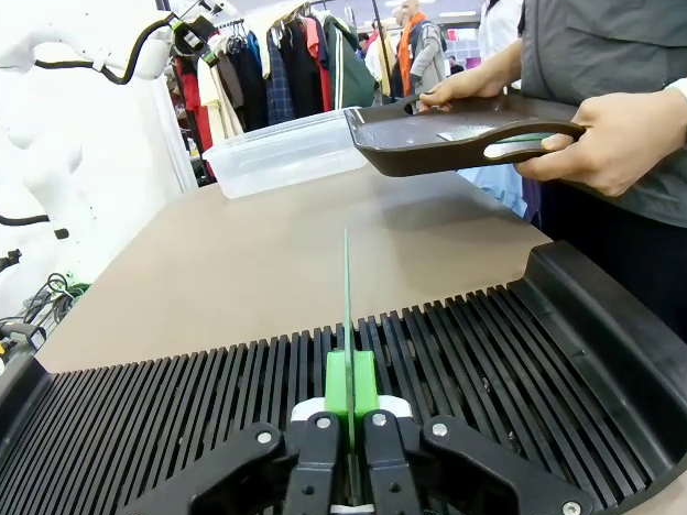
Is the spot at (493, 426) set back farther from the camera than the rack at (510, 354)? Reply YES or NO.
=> NO.
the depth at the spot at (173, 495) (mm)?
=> 74 millimetres.
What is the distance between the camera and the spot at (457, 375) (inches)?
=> 8.6 inches.
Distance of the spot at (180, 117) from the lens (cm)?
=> 237.4 centimetres.
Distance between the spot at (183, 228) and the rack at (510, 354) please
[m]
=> 0.598 metres.
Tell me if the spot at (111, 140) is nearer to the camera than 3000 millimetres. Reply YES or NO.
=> YES.
